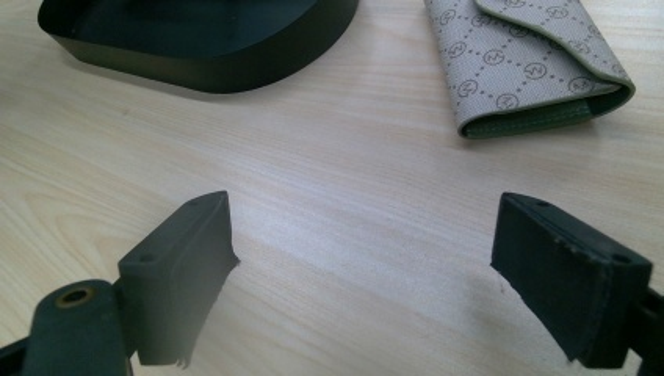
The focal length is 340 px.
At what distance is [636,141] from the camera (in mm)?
135

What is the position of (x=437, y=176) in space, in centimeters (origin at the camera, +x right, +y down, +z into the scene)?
(4.8, -0.6, 15.1)

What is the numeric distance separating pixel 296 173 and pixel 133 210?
0.097 m

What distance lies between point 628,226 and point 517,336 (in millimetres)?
58

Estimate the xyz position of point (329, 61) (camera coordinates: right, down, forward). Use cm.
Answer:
(-0.1, -7.7, 20.5)

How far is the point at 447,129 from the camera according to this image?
0.162 m

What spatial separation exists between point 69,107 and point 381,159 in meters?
0.249

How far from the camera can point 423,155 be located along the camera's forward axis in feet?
0.518

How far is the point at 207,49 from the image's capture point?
0.243 metres

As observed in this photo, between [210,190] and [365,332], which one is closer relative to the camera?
[365,332]

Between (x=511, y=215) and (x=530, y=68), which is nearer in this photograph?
(x=511, y=215)

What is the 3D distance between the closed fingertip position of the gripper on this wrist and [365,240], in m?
0.037

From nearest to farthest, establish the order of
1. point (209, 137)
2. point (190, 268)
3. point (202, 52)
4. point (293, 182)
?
1. point (190, 268)
2. point (293, 182)
3. point (209, 137)
4. point (202, 52)

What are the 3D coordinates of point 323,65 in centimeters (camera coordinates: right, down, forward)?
(-0.4, -7.5, 20.5)

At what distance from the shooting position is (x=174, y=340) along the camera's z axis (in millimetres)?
68

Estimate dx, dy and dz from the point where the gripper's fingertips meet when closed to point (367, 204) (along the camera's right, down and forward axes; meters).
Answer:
(0.008, -0.001, 0.042)

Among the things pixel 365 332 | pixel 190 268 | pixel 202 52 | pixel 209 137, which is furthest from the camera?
pixel 202 52

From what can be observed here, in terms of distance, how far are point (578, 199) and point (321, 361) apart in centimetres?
11.7

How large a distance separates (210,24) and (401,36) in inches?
5.90

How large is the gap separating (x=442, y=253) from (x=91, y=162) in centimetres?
22.2

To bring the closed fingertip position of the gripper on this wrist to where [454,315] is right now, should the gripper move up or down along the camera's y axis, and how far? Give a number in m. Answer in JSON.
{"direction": "down", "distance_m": 0.038}

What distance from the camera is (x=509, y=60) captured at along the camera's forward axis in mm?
144

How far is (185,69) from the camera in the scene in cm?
20.7

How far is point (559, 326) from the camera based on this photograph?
7.3 centimetres

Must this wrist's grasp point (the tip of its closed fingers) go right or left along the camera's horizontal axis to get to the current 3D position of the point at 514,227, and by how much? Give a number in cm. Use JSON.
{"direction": "right", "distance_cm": 3.8}

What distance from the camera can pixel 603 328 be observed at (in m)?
0.064
